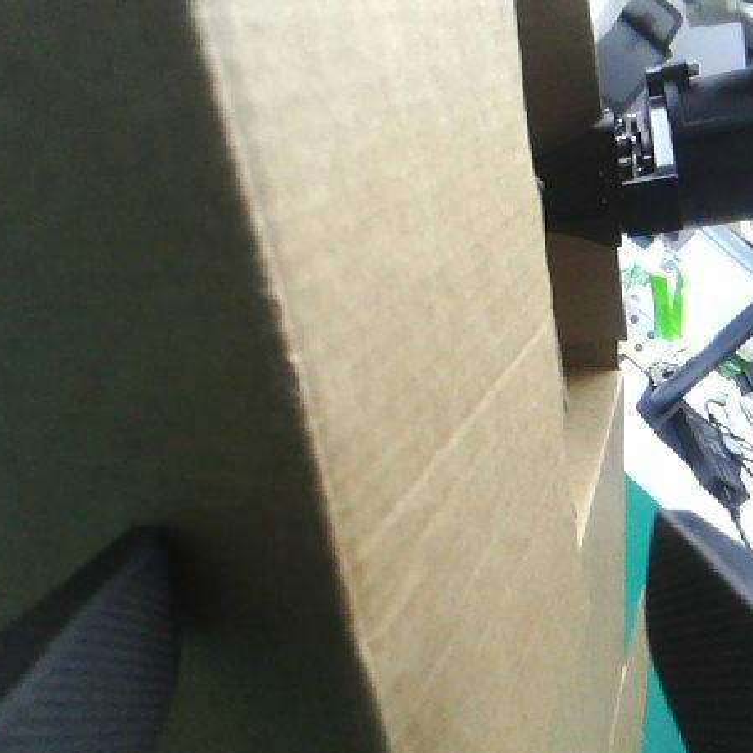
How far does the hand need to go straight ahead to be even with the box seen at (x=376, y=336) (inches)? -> 0.5 inches.
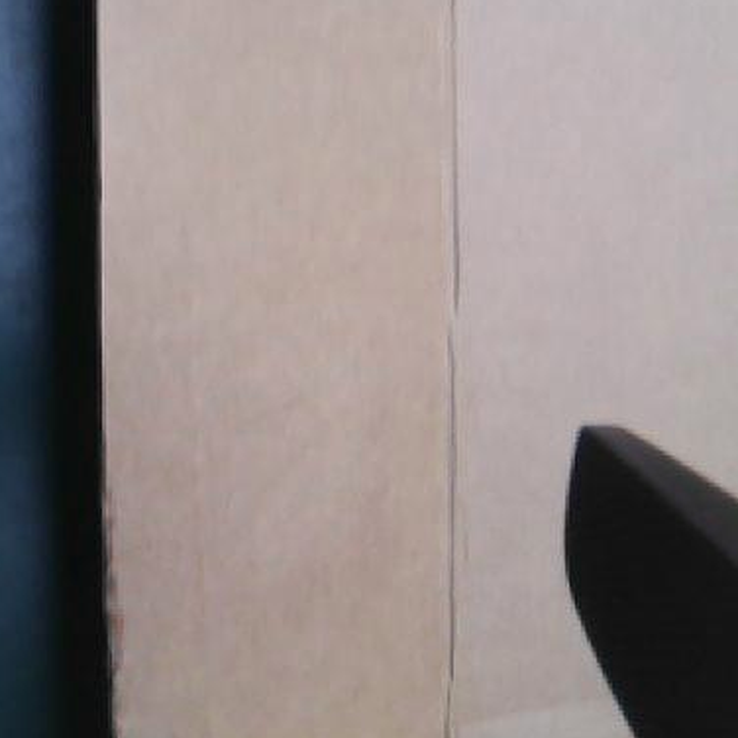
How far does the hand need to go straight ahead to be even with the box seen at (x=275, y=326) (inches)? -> 4.1 inches.
